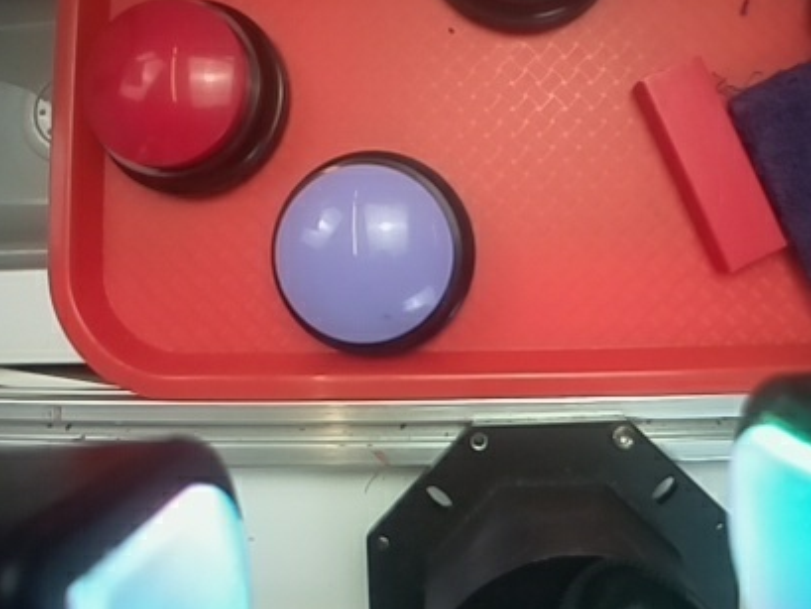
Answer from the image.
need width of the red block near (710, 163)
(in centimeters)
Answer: 3.2
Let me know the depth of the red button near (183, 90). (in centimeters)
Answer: 25.5
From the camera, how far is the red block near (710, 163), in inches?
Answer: 10.8
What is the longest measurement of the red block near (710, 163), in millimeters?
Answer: 88
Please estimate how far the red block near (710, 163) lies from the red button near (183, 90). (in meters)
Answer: 0.217
